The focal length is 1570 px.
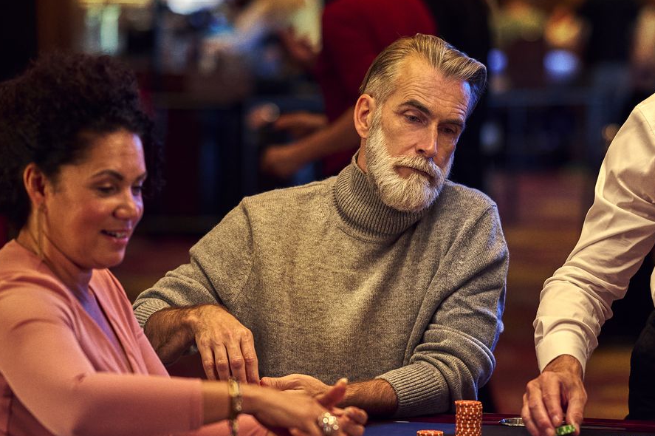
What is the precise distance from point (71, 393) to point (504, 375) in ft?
15.4

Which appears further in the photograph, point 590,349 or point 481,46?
point 481,46

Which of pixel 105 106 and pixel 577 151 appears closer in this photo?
pixel 105 106

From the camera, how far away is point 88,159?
214 cm

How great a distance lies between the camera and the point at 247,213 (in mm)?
3083

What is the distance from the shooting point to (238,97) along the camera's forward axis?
9.74m

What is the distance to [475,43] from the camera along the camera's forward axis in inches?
209

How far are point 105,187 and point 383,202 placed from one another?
892 millimetres

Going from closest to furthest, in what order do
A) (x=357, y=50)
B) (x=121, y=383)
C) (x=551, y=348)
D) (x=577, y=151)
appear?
(x=121, y=383) < (x=551, y=348) < (x=357, y=50) < (x=577, y=151)

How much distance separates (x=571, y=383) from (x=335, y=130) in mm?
2462

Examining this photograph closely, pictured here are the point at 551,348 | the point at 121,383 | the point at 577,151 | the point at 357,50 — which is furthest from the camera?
the point at 577,151

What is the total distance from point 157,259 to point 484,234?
19.9 feet

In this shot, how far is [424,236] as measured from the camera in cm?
296

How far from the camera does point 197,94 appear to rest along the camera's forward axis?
9839 millimetres

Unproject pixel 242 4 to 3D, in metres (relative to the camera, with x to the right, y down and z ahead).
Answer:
(-0.75, -1.90, 14.21)

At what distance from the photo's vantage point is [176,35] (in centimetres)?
1402

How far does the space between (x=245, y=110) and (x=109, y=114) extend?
740 cm

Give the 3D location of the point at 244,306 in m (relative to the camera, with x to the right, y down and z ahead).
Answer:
(-0.16, 0.17, 3.00)

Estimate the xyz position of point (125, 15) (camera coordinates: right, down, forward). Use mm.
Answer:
(-1726, -1737, 13872)

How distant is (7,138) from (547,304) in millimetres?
1095

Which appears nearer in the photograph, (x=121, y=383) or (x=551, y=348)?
(x=121, y=383)

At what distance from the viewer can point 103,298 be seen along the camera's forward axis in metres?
2.27

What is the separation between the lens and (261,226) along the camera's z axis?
3042 mm
